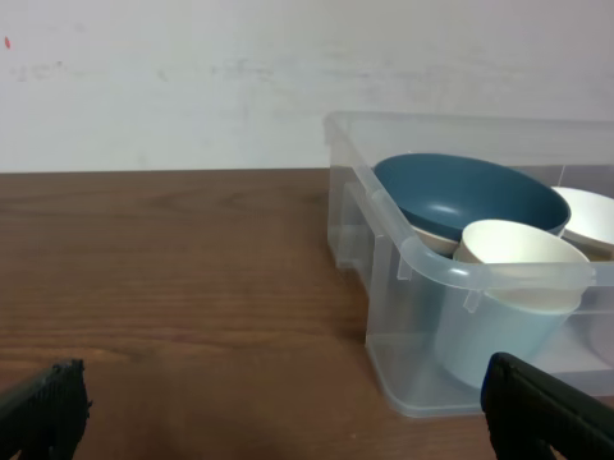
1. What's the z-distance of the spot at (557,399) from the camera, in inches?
about 3 inches
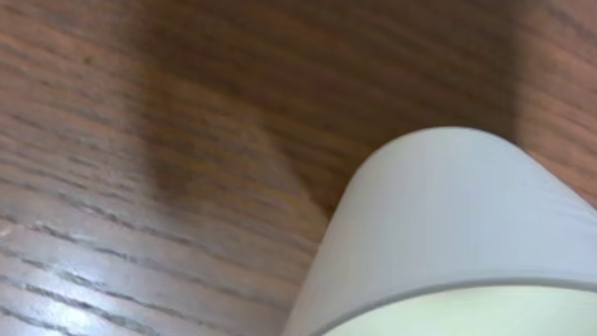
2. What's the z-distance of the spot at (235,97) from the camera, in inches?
about 6 inches
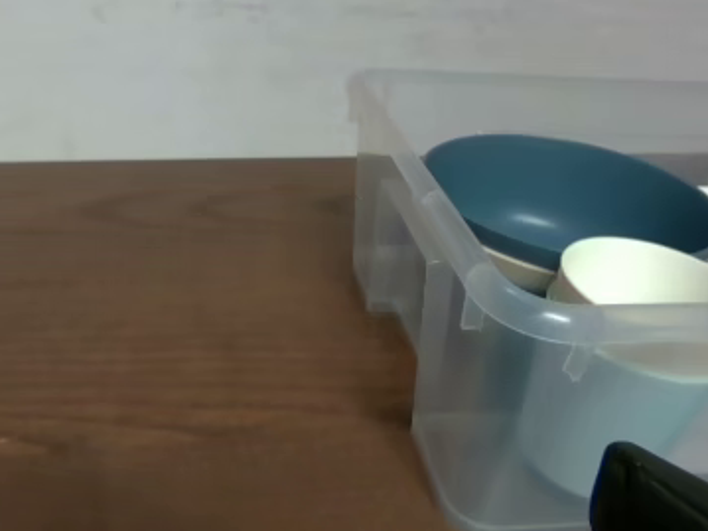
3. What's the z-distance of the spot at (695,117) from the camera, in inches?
about 19 inches
